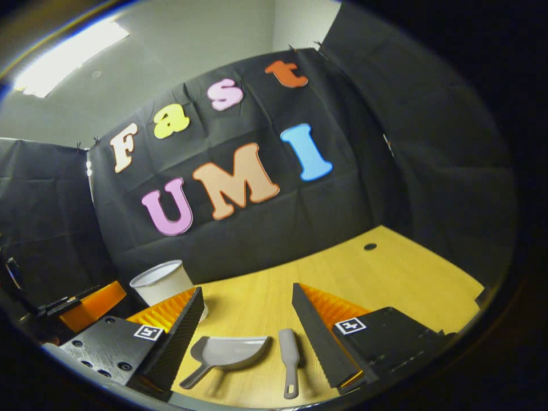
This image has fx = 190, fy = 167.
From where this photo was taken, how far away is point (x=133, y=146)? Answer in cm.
Approximately 57.0 centimeters.
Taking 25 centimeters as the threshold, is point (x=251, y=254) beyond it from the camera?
Yes.
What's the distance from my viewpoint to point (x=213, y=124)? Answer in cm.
Approximately 57.4 centimeters.
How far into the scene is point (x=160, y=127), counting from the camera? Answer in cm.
Approximately 56.8 centimeters.
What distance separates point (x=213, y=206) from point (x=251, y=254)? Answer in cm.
Approximately 23.0 centimeters.
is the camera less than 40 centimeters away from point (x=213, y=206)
No.
